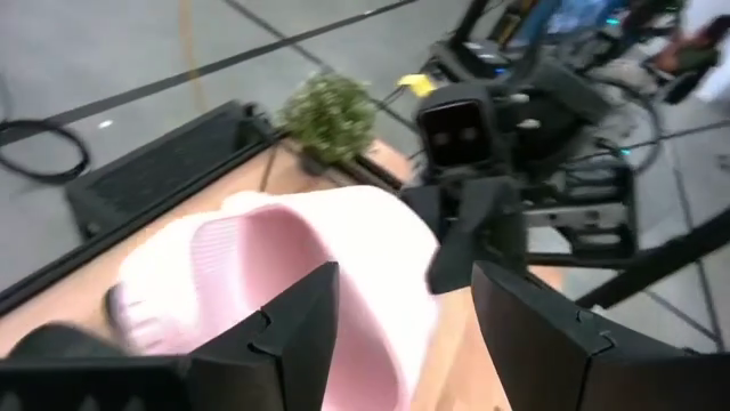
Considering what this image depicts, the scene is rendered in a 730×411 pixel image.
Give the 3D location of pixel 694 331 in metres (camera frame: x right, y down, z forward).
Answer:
(2.325, 0.870, 2.605)

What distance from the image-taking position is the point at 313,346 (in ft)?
0.268

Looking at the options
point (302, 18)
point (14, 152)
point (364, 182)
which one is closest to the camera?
point (364, 182)

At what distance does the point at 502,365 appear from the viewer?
87mm

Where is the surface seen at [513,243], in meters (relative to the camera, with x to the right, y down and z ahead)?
(0.081, 0.019, 0.204)

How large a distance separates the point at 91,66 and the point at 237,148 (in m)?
1.683

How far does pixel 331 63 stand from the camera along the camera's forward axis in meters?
2.703

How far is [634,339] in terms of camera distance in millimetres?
61

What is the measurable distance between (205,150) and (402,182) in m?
0.563

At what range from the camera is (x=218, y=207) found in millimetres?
649

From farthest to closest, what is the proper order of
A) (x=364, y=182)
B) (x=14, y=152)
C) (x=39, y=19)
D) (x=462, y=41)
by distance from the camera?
(x=39, y=19), (x=14, y=152), (x=462, y=41), (x=364, y=182)

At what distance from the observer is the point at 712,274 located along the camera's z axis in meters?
3.196

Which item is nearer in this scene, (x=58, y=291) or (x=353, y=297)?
(x=353, y=297)

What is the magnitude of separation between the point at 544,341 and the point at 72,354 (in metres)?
0.462

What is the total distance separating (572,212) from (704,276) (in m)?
4.081

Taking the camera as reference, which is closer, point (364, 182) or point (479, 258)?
point (479, 258)

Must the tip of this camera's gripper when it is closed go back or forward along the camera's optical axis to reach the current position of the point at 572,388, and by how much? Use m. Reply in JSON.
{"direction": "back", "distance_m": 0.047}

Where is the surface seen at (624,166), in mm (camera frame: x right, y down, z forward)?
(149, -25, 212)

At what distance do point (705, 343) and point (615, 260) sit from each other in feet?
11.139

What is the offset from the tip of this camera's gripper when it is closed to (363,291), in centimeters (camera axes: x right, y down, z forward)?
(-1.2, 1.0, 2.0)

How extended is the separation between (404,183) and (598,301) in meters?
0.477

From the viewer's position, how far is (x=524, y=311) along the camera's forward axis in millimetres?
76

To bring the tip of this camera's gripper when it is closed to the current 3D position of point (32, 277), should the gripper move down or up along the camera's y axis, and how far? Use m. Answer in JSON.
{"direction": "down", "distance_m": 0.067}

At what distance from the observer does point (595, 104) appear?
24.6cm

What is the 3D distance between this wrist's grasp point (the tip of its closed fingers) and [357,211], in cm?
5.3

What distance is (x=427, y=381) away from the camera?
606 mm

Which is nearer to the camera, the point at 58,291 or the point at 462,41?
the point at 58,291
